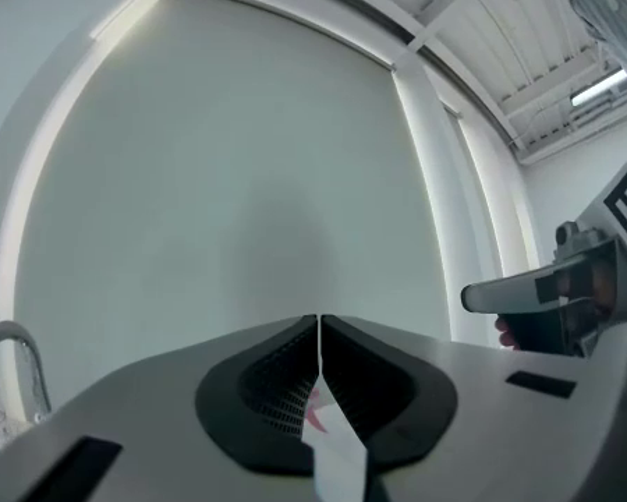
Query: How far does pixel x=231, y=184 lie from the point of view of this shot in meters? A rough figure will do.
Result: Roughly 0.55m.
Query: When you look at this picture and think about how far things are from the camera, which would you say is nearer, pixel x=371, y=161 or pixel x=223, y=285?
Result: Pixel x=223, y=285 is in front.
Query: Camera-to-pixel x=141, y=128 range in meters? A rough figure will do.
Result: Maybe 0.43m.
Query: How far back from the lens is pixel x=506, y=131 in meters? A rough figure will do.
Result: That's 2.09m.
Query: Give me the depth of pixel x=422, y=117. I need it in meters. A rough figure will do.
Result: That's 1.03m.
